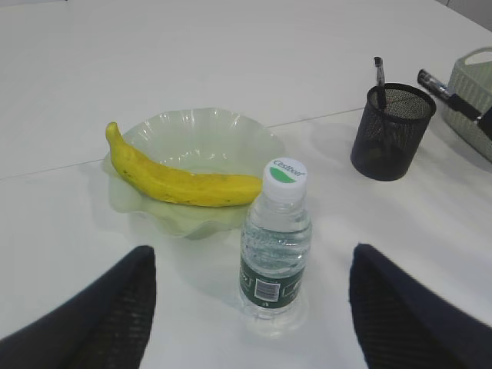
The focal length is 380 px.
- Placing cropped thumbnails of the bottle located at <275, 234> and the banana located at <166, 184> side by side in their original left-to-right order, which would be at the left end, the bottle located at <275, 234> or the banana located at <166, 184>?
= the banana
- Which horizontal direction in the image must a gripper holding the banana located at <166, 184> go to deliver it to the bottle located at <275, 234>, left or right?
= right
